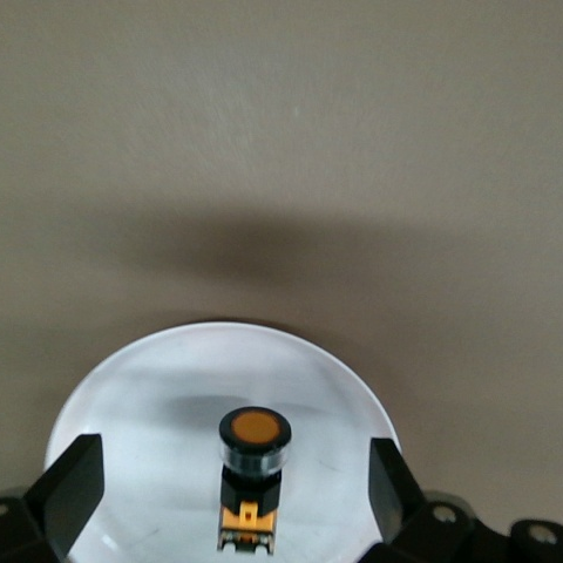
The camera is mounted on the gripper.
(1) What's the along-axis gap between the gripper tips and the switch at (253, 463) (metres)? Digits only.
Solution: 0.038
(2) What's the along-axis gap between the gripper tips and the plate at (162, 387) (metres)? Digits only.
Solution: 0.071
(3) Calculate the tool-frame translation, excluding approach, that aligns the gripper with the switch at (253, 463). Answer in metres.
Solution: right by 0.004, down by 0.027
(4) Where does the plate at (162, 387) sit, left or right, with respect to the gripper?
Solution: left
